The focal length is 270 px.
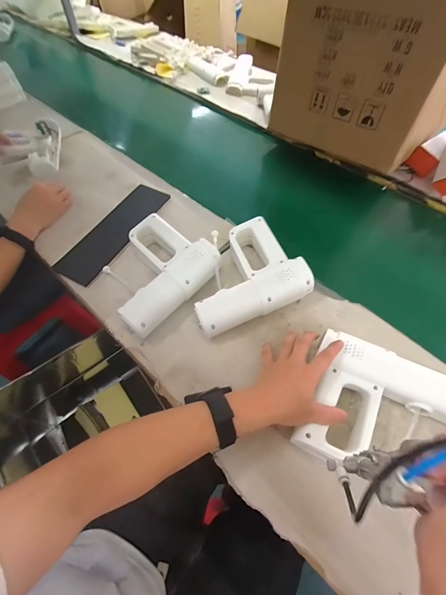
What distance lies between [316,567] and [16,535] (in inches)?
13.05

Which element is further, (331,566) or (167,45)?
(167,45)

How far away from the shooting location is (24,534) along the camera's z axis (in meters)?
0.24

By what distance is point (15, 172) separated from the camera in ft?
2.40

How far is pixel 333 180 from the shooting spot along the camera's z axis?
2.628ft

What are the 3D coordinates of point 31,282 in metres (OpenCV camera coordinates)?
(-0.491, -0.037, 0.703)

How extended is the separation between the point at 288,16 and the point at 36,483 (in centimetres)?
95.5

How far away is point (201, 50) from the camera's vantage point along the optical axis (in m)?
1.23

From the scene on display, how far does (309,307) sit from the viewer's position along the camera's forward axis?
51.1 centimetres

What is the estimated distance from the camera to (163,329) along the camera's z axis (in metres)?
0.49

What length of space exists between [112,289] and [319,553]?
53.4cm

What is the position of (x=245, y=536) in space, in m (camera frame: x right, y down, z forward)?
(0.040, 0.430, 0.493)

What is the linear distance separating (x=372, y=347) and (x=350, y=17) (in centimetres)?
66.9

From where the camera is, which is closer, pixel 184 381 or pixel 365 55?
pixel 184 381

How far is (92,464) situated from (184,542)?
0.28 metres

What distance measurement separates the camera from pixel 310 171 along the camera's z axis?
81.2 centimetres

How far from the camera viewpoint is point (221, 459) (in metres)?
0.39

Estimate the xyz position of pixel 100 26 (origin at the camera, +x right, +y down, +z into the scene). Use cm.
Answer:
(-72.7, -161.1, 163.2)

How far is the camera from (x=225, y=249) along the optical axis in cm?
59.0

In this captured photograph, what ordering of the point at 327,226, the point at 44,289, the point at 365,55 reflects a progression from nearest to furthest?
the point at 365,55
the point at 44,289
the point at 327,226

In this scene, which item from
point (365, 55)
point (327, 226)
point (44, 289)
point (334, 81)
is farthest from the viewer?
point (327, 226)

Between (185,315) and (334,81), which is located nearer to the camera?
(185,315)

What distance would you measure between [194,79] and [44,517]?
1438 mm
